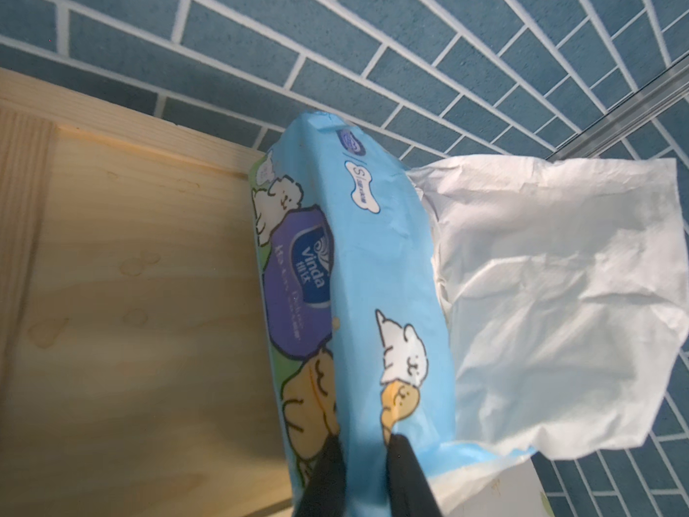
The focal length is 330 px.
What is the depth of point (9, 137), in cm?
11.8
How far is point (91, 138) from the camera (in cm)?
13.6
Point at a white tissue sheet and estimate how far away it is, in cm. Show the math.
Position in the image: (561, 260)
Endpoints: (540, 159), (580, 456)
Apparent span = √((580 − 540)² + (456 − 159)²) = 300 px
Actual span ≈ 12.5 cm
Depth = focal length × actual span ÷ apparent span = 330 × 12.5 ÷ 300 = 13.8 cm
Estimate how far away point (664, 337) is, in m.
0.116
